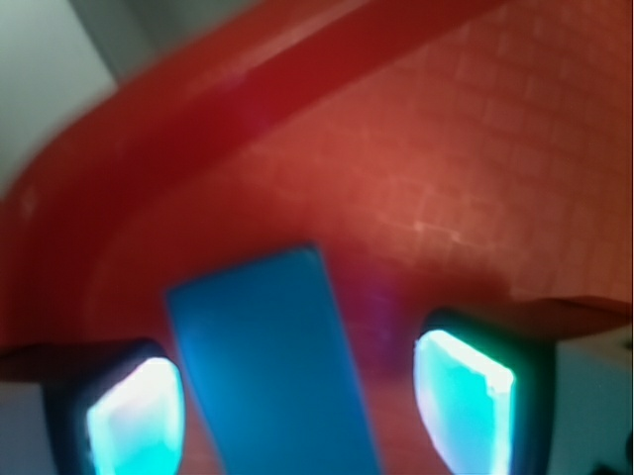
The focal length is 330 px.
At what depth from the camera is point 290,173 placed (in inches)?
3.78

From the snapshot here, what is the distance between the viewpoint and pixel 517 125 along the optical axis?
3.79 inches

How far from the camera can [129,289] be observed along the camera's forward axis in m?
0.098

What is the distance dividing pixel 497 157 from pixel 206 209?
90 millimetres

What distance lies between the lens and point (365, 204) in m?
0.097

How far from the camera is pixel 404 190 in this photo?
0.097 metres

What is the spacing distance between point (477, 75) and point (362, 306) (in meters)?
0.078

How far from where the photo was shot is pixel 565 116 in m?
0.096

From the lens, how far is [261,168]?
9.6cm

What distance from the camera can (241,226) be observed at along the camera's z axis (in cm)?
9.7

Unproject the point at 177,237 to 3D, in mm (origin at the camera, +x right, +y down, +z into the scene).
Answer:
(-37, -2, 97)

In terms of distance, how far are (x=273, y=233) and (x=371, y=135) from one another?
0.041 meters

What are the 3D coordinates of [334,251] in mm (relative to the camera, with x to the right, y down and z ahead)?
(10, 3, 98)

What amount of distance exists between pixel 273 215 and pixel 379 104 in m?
0.045

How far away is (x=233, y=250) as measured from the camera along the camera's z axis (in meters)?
0.097

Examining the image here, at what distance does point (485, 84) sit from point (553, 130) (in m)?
0.027

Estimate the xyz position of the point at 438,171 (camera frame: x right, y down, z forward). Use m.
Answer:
(0.041, -0.021, 0.097)
